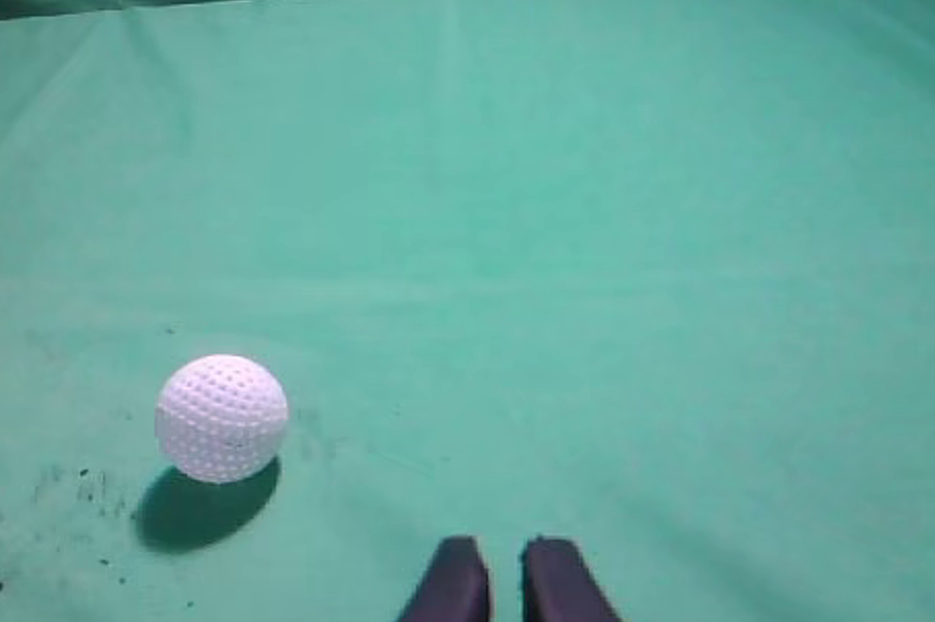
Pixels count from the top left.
Estimate the camera's range to the ball. [cm] Digits only.
Answer: 30.1
how wide the ball is in cm? Digits only.
Answer: 3.9
